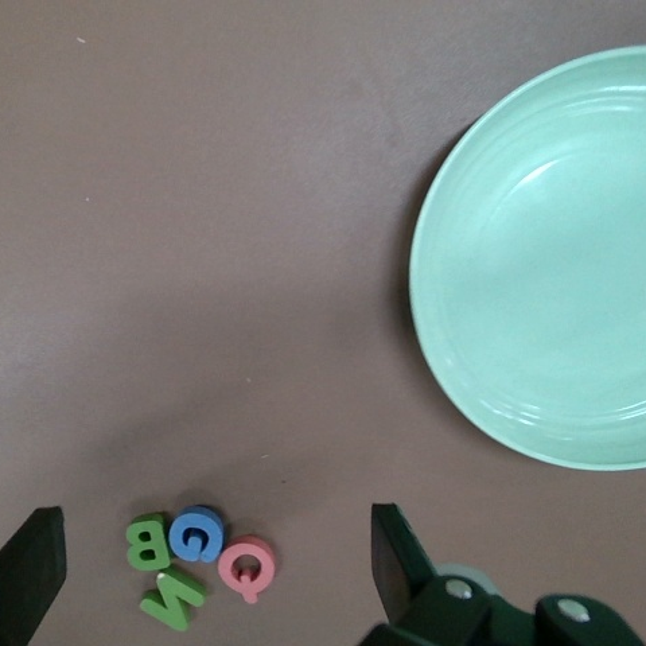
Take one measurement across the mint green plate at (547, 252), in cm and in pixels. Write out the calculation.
Actual span ≈ 18.5 cm
Opposite edges: (545, 73), (545, 460)
Apparent span = 460 − 73 = 387 px
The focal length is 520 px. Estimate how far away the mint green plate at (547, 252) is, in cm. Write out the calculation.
Distance = focal length × actual span ÷ apparent span = 520 × 18.5 ÷ 387 = 24.9 cm
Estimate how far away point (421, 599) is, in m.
0.101
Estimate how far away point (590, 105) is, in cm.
25.1
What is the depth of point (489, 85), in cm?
25.9
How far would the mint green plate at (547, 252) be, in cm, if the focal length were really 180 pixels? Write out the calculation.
Distance = focal length × actual span ÷ apparent span = 180 × 18.5 ÷ 387 = 8.6 cm
